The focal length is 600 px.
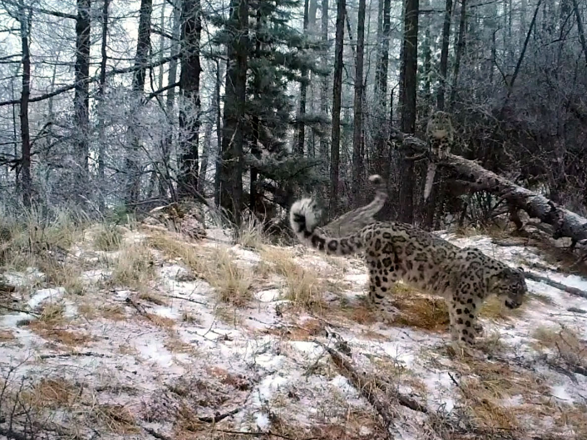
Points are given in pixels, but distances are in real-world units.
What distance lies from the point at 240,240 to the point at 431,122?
411 centimetres

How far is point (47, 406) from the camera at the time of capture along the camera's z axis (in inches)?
85.8

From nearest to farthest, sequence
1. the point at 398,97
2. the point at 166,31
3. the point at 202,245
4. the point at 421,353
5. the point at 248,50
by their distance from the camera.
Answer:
the point at 421,353, the point at 202,245, the point at 166,31, the point at 248,50, the point at 398,97

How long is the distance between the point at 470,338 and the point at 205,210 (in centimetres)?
429

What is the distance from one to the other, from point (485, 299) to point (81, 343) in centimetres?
262

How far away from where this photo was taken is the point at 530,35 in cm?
1217

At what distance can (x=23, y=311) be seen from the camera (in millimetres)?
3151

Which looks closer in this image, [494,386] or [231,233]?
[494,386]

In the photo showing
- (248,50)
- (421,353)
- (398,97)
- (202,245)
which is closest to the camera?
(421,353)

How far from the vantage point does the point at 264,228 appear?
24.6ft

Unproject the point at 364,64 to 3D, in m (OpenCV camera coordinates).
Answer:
(1.96, -4.30, 16.53)

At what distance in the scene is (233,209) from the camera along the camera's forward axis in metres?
9.79

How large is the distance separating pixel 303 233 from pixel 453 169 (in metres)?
3.76

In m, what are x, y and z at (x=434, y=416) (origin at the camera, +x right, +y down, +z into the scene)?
(0.62, 0.86, 2.61)

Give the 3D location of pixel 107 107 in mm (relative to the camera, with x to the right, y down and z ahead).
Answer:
(-2294, -1391, 7418)

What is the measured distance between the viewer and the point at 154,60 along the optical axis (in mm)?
8430

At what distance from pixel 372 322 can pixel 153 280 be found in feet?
5.00

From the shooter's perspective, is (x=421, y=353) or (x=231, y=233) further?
(x=231, y=233)

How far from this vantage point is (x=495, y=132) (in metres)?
9.88

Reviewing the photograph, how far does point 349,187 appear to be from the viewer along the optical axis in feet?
35.7

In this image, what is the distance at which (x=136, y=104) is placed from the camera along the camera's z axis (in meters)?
7.59

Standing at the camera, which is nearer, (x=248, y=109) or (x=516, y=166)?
(x=516, y=166)

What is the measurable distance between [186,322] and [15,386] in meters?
1.31
